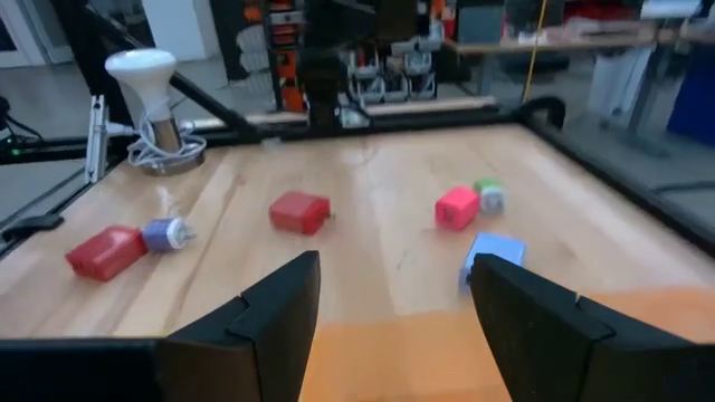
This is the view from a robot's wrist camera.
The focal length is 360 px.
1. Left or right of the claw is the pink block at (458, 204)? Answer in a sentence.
The pink block at (458, 204) is positioned to the gripper's right.
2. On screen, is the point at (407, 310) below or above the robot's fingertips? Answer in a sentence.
The point at (407, 310) appears below the robot's fingertips in the shot.
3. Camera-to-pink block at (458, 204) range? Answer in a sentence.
The range from the camera to the pink block at (458, 204) is 15.0 in.
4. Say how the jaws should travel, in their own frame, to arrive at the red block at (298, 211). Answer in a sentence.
Using the gripper's own axes, the move from the fingertips to the red block at (298, 211) is 3.1 in left, 3.6 in down and 10.7 in forward.
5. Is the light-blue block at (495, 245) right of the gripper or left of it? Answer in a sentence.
To reach the light-blue block at (495, 245), the hand has to go right.
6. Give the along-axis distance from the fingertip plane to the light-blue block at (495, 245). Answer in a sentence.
The fingertips would come level with the light-blue block at (495, 245) after a forward move of 7.7 in.
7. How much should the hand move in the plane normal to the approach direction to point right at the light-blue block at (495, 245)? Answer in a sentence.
The alignment correction needed for the light-blue block at (495, 245) in the gripper's own frame is 4.3 in right and 3.7 in down.
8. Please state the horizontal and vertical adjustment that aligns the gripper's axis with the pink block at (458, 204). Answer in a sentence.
To line the gripper up with the pink block at (458, 204) in its own frame, it should move 3.6 in right and 3.1 in down.
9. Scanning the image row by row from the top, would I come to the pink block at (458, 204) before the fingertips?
Yes.
